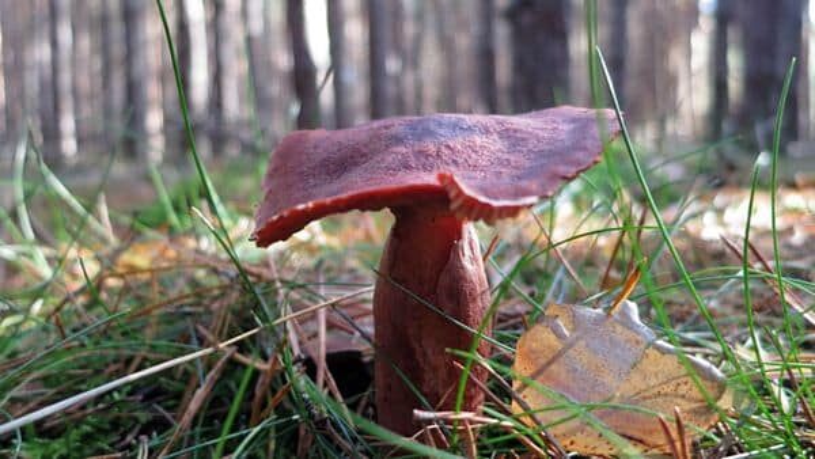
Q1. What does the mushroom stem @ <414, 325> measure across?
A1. 25 mm wide.

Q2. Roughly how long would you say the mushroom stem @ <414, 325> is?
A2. around 47 mm

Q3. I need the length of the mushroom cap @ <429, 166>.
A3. 67 mm or so.

